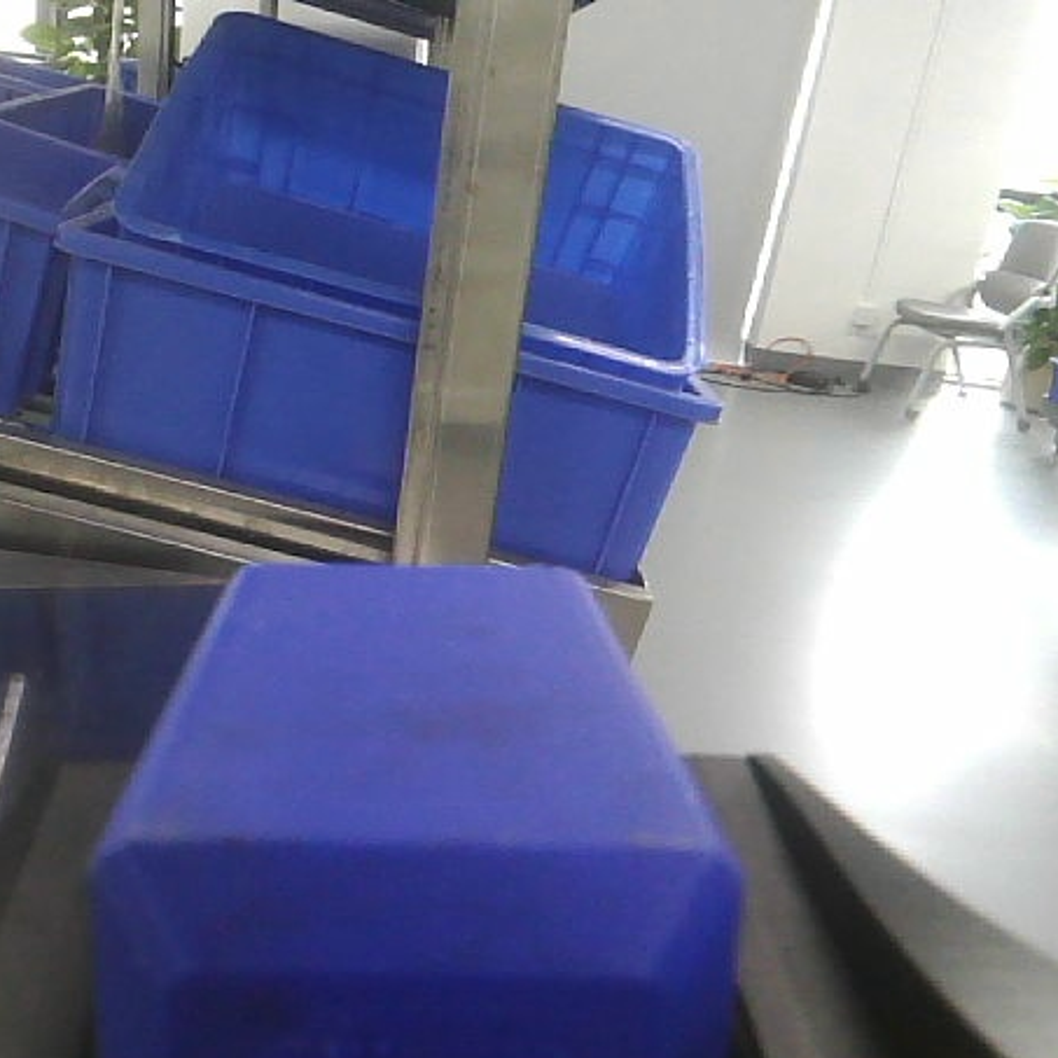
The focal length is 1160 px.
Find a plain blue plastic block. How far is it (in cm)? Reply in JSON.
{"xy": [416, 876], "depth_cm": 7.0}
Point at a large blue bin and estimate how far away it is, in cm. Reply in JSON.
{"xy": [293, 150], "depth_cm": 106.6}
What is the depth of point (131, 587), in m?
0.751
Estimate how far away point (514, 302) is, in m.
0.724
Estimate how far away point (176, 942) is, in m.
0.069
